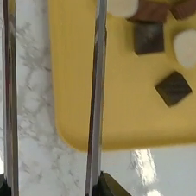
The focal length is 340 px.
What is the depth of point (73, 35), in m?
0.32
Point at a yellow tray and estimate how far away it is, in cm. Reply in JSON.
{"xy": [119, 113], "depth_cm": 34.4}
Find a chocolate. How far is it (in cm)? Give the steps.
Position in the image: (149, 37)
Endpoints: (148, 22), (148, 53)
Apparent size = 53 − 22 = 31 px
True size ≈ 2.8 cm
Depth = focal length × true size ÷ apparent size = 340 × 2.8 ÷ 31 = 30.7 cm
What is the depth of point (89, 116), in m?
0.34
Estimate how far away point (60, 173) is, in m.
0.36
